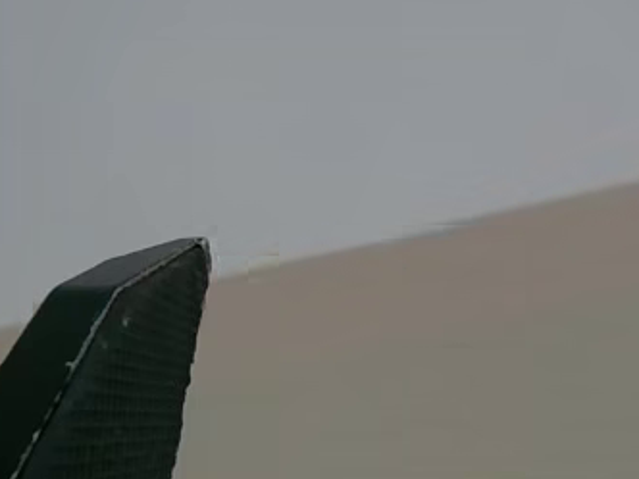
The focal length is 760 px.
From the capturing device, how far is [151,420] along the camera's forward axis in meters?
0.085

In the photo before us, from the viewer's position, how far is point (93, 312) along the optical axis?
74mm

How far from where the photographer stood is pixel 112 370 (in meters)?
0.074

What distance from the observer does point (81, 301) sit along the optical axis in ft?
0.250

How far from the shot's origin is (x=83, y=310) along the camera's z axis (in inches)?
2.95

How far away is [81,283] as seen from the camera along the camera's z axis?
80 millimetres
